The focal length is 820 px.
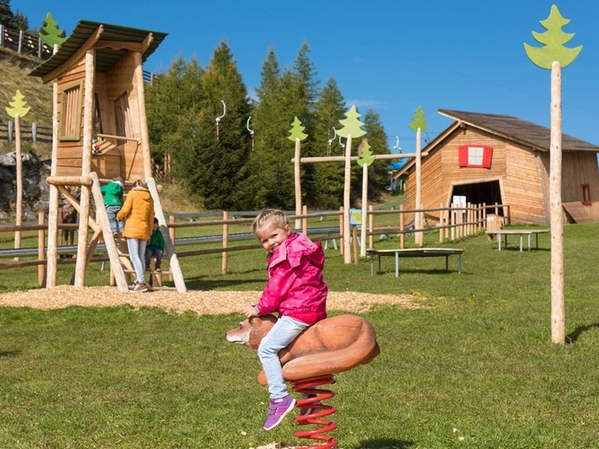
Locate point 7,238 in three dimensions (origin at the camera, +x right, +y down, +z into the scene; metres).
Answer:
(-10.44, 0.50, 29.52)

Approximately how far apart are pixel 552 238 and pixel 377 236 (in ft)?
75.5

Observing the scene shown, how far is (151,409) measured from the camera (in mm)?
6527

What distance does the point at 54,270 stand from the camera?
595 inches

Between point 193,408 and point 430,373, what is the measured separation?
246 centimetres

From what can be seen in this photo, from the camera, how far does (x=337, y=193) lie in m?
59.5

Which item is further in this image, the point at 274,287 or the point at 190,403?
the point at 190,403

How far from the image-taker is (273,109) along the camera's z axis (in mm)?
62781

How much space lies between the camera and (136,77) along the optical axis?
50.4 feet

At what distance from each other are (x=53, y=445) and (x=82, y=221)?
960 centimetres

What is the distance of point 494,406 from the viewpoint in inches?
258

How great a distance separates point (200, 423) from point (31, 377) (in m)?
2.79

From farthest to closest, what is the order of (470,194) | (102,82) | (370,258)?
(470,194) → (370,258) → (102,82)

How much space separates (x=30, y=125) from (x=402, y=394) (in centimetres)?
4325

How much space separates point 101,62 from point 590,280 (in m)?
10.5

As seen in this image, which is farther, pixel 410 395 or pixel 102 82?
pixel 102 82

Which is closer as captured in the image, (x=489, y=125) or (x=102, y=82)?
(x=102, y=82)

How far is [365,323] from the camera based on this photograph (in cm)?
454

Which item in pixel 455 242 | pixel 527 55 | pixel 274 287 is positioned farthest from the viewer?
pixel 455 242

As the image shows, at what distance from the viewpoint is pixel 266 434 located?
5.77 m

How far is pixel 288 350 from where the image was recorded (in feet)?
15.2

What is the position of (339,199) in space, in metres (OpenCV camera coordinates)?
(2.85, -1.76, 58.59)

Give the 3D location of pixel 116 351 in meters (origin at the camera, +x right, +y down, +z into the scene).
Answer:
(-2.11, 1.46, 9.51)
